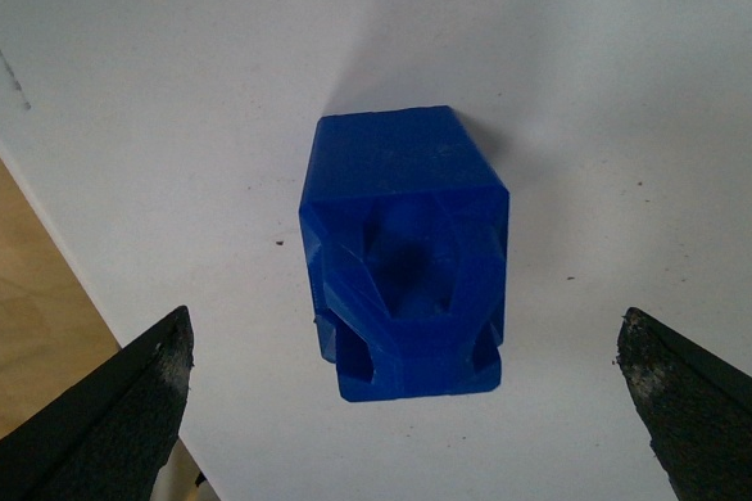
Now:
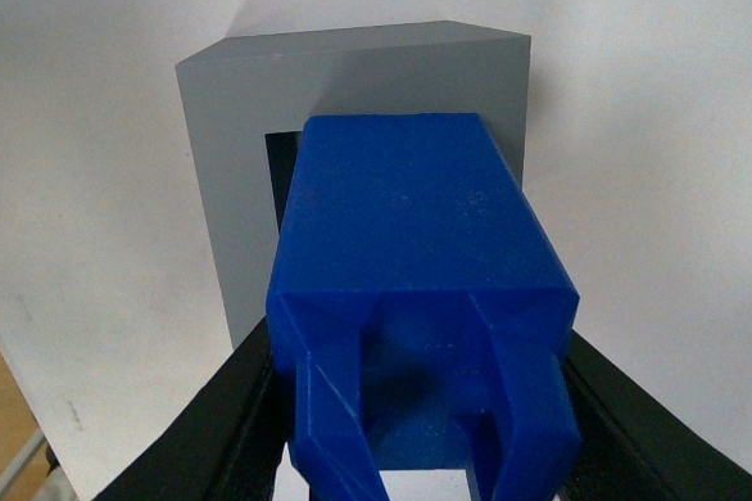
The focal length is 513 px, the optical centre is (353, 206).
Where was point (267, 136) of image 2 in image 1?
moved
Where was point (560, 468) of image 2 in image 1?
on the gripper
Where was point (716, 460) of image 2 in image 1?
on the gripper
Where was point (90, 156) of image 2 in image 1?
out of view
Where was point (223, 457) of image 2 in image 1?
on the gripper
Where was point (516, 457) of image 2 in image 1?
on the gripper
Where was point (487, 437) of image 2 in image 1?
on the gripper
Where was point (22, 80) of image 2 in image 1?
out of view
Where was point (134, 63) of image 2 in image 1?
out of view
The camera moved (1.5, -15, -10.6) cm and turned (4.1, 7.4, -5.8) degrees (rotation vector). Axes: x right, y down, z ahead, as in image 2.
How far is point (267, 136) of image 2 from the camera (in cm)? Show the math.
In image 1: it moved, so can't triangulate
Depth ≈ 13.3 cm
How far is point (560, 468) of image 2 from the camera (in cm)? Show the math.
In image 1: it moves with the camera, so can't triangulate
Depth ≈ 6.7 cm
